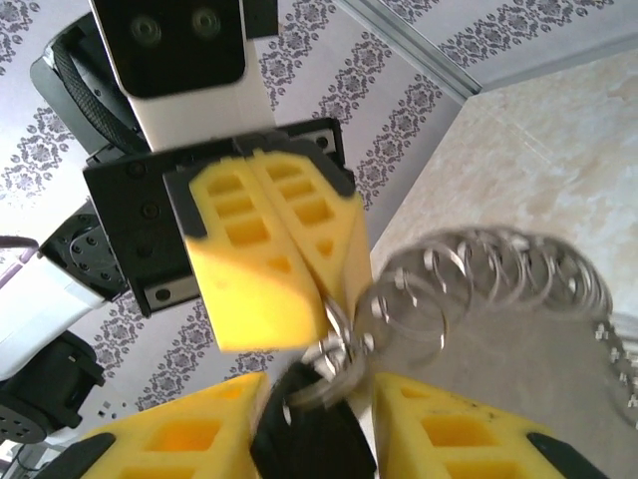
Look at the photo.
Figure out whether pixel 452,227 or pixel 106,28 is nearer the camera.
Measured from the camera, the closer of pixel 106,28 and pixel 452,227 is pixel 106,28.
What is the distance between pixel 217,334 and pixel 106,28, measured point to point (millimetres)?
Going straight from pixel 217,334 to pixel 106,28 covers 94 mm.
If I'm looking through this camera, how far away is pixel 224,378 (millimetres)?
Relative to the camera, pixel 224,378 sits at a depth of 833 mm.
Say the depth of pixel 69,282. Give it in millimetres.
From where the picture was taken, pixel 69,282 is about 261 mm away.
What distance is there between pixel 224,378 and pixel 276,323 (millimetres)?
In the real scene, pixel 224,378 and pixel 276,323 are separated by 808 mm, point to point.
